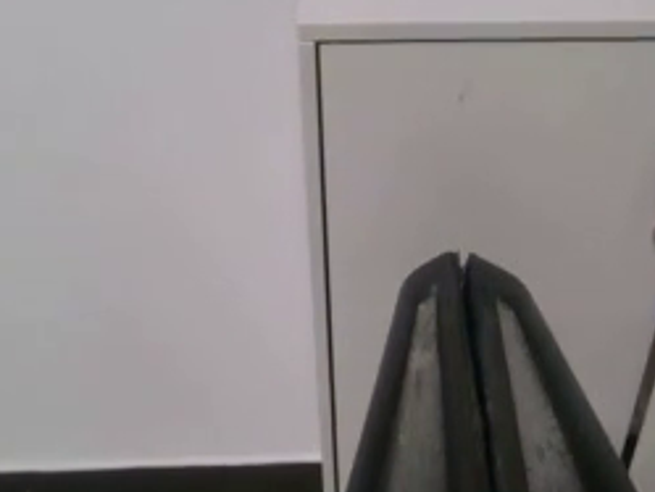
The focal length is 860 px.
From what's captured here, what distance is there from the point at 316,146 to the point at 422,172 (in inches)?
3.31

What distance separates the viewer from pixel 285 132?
36.14 inches

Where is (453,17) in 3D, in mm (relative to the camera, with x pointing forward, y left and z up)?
(557, -80, 143)

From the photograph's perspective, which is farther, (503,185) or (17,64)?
(17,64)

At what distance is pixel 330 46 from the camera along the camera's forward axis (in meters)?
0.557

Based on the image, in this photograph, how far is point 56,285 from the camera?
1076 mm

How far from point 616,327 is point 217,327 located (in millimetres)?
563

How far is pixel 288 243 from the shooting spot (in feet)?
3.327

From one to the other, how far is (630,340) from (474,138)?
25.0cm

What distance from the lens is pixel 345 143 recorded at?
1.957 feet

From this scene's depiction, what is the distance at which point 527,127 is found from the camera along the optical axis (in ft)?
1.952

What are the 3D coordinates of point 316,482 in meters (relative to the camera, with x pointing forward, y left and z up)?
(1.264, 0.015, -0.351)

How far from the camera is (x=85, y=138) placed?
96.1cm

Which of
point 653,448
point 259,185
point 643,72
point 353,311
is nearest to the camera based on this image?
point 643,72

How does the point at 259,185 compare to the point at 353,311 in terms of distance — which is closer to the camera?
the point at 353,311

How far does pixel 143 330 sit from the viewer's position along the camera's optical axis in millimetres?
1121

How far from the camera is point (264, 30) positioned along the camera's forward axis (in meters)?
0.891

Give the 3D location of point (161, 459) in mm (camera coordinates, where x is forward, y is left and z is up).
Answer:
(1268, 242, -314)

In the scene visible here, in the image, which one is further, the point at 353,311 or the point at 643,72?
the point at 353,311

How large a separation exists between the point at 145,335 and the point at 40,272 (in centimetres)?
15.1

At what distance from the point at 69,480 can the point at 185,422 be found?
20.3cm

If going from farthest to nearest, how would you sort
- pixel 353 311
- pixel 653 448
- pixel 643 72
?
pixel 653 448 > pixel 353 311 > pixel 643 72

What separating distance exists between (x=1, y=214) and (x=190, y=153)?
9.20 inches
